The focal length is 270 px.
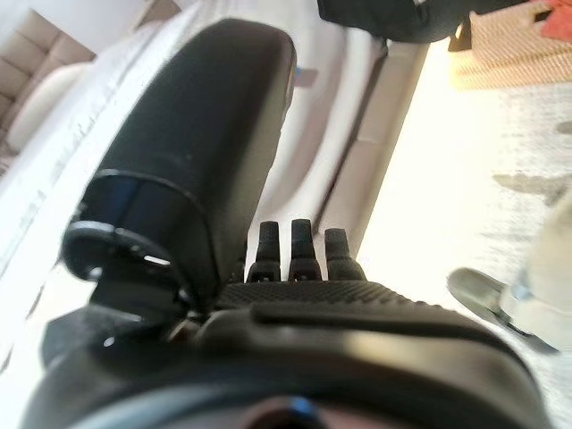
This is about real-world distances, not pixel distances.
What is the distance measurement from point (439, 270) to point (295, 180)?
0.411m

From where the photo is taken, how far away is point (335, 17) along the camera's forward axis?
55.9cm

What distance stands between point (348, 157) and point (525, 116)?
1.559ft

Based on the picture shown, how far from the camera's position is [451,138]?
72.3 cm

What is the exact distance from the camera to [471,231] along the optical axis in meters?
0.617

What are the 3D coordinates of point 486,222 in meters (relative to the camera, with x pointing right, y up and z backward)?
(0.499, -0.029, -0.608)

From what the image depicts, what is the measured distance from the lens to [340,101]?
558 mm

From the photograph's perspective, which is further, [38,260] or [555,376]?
[38,260]

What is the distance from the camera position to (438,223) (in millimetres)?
660

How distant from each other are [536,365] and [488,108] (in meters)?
0.592

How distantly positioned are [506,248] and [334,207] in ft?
1.255

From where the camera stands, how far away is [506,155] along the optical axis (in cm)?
63.7

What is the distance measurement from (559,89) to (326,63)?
22.73 inches

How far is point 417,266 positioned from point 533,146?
37.5 cm

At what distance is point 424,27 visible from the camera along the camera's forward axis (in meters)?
0.606

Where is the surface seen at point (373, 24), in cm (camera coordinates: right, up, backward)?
(23.2, 39.3, -57.9)

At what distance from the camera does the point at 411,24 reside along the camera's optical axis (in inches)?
23.77

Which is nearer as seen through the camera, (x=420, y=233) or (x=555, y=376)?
(x=555, y=376)

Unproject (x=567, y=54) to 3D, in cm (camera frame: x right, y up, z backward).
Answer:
(63.9, 32.6, -55.2)

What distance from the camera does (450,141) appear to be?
72.2cm

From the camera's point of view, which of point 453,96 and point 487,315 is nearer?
point 487,315
